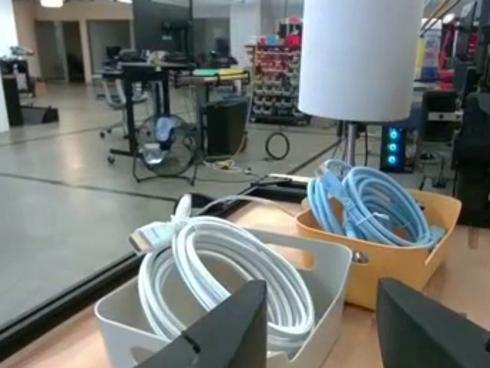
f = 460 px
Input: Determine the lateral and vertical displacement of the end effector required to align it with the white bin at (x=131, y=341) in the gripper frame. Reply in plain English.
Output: Needs 10.2 centimeters left and 11.4 centimeters down to point at the white bin at (x=131, y=341).
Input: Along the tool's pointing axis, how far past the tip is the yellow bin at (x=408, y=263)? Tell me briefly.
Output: 27.2 centimeters along the approach axis.
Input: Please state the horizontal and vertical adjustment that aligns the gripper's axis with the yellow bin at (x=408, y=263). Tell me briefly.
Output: You'd move 10.1 centimeters right and 12.3 centimeters down.
